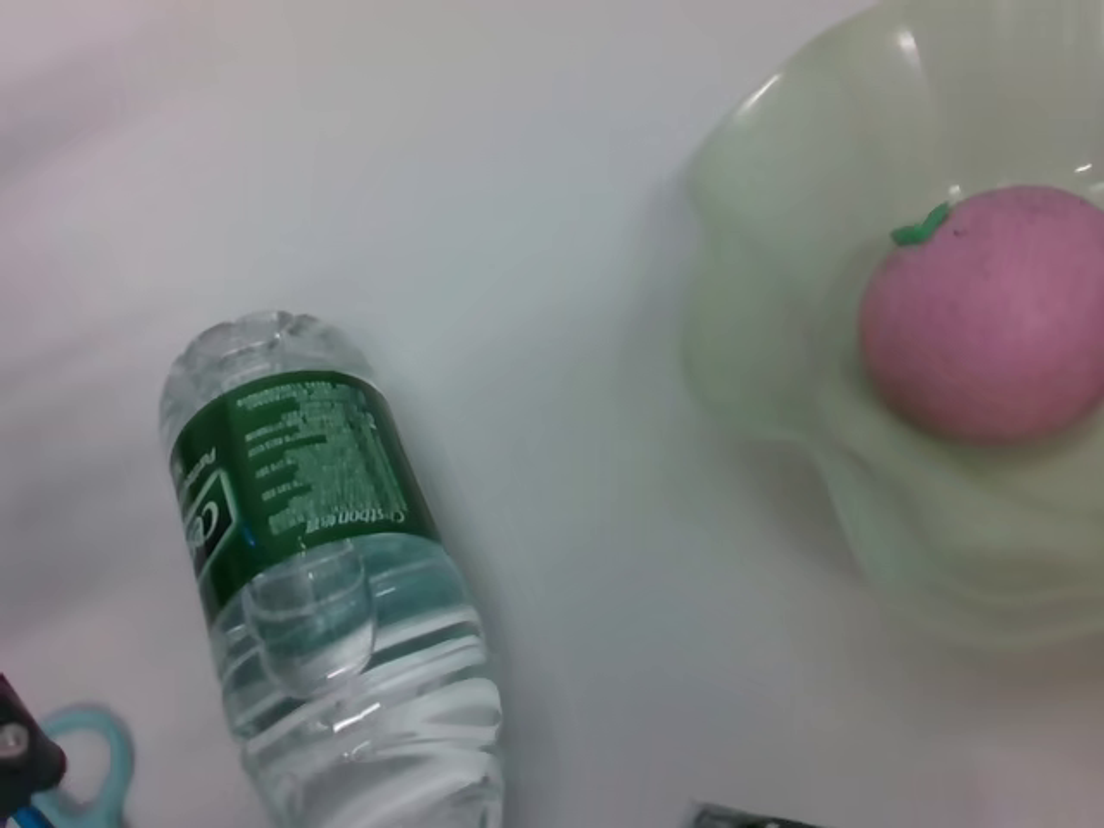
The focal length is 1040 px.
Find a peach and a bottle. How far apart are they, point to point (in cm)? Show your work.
Peach: at (984, 311), depth: about 24.4 cm
Bottle: at (328, 568), depth: about 23.0 cm
Difference in the image plane: about 16.0 cm
Depth difference = 24.4 - 23.0 = 1.4 cm
Straight-line distance = sqrt(difference in the image plane^2 + depth difference^2) = sqrt(16.0^2 + 1.4^2) = 16.1 cm
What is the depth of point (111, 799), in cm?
26.7
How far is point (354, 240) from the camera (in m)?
0.368
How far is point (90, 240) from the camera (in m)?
0.391
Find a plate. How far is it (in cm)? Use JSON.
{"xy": [778, 154], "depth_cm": 29.5}
